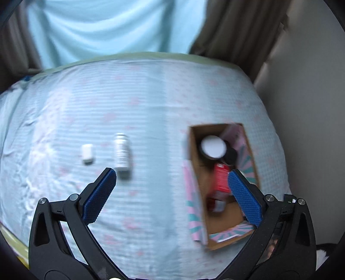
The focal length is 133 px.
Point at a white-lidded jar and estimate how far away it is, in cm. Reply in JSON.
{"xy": [212, 146], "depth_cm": 36.7}
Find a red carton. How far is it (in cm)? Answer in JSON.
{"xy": [221, 179], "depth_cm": 31.8}
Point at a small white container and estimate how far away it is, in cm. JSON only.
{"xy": [87, 153], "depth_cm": 35.3}
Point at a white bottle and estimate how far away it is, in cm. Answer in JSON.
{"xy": [122, 154], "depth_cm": 34.6}
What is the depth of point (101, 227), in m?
0.270
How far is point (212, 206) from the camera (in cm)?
30.5
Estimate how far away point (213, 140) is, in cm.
37.8
